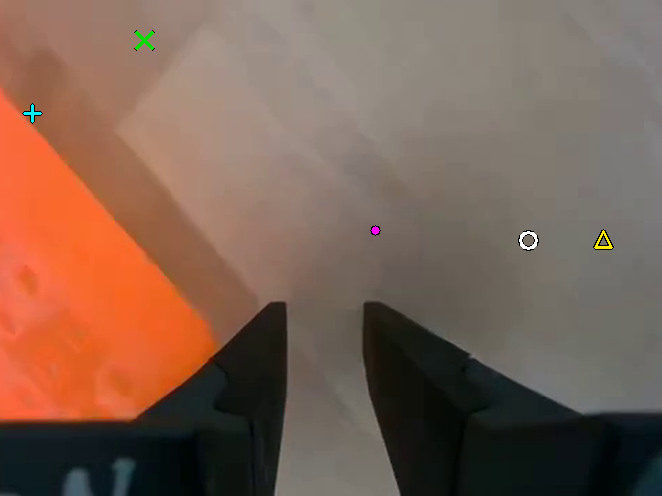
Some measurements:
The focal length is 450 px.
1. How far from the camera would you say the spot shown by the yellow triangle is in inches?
3.9 inches
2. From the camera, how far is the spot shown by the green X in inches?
4.3 inches
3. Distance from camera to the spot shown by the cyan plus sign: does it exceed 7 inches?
no
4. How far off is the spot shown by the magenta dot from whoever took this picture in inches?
4.2 inches
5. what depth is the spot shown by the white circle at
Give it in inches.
4.0 inches
